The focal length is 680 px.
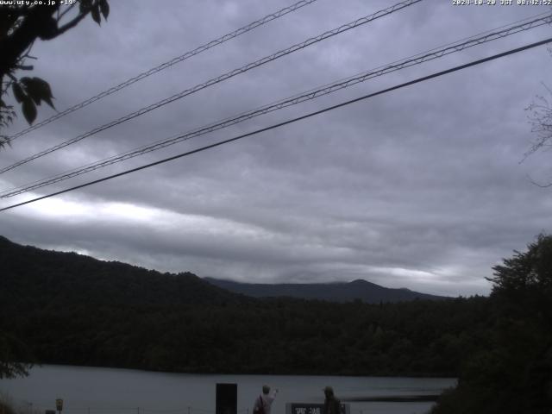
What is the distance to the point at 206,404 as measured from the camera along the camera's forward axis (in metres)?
40.8

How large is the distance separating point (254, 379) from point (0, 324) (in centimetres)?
4514

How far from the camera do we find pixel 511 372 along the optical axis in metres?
16.7

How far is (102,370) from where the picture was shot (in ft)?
247

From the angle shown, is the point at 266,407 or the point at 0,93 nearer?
the point at 0,93

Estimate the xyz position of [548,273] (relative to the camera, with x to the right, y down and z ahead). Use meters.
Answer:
(8.05, 1.97, 19.94)

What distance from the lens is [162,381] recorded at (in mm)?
63906

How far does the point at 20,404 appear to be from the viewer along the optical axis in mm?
25266

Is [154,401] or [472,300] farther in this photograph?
[472,300]

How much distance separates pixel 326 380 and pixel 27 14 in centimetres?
7419

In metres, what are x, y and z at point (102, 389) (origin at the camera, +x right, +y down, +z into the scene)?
(-13.31, 13.97, 51.75)

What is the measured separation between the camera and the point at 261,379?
72688mm

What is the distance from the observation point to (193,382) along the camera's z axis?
63.8 meters

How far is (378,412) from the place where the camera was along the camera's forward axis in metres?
36.9

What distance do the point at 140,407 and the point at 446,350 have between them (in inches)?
1631

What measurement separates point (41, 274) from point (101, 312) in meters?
14.8

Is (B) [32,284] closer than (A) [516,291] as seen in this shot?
No

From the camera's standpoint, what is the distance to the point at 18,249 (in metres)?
58.3

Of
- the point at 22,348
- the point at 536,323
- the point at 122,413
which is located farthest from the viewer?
the point at 122,413

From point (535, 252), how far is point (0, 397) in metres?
18.3

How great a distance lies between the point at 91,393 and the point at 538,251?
1402 inches

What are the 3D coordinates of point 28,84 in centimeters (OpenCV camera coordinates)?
(-128, -63, 349)

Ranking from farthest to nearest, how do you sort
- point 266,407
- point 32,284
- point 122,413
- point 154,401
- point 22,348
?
1. point 32,284
2. point 154,401
3. point 122,413
4. point 22,348
5. point 266,407
